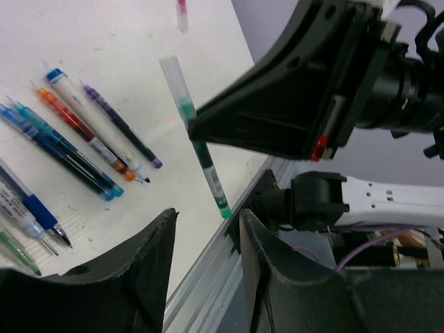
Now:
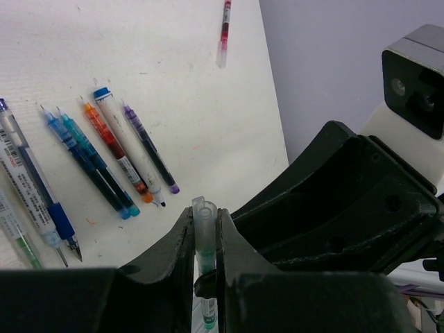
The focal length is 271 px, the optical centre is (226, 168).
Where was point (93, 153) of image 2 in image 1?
[59, 139]
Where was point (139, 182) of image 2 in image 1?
[117, 161]
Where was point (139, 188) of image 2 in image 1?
[118, 167]
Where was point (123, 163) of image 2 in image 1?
[95, 145]
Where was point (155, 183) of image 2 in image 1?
[133, 160]
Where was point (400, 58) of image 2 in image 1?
moved
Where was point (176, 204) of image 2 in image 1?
[162, 178]
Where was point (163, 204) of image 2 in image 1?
[147, 180]
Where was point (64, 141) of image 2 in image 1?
[24, 131]
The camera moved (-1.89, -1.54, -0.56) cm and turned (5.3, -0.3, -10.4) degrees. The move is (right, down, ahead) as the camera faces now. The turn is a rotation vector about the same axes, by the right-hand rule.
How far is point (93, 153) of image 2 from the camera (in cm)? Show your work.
In image 1: (59, 139)
Lens distortion: small
Without the rotation = (59, 139) rotated by (-5.3, 0.3, 10.4) degrees = (68, 135)
Disparity in x = 68 - 93 = -25 px
Pixels from centre = 68 - 226 = -158 px
Depth = (focal length * move right - pixels from centre * move ahead) / disparity = (271 * (-1.89) - (-158) * (-0.56)) / (-25) = (-512.19 - 88.48) / (-25) = -600.67 / (-25) = 24.0 cm
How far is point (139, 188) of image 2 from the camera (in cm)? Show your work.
In image 1: (118, 167)
Lens distortion: small
Without the rotation = (118, 167) rotated by (-5.3, 0.3, 10.4) degrees = (119, 173)
Disparity in x = 119 - 139 = -20 px
Pixels from centre = 119 - 226 = -107 px
Depth = (focal length * move right - pixels from centre * move ahead) / disparity = (271 * (-1.89) - (-107) * (-0.56)) / (-20) = (-512.19 - 59.92) / (-20) = -572.11 / (-20) = 28.6 cm
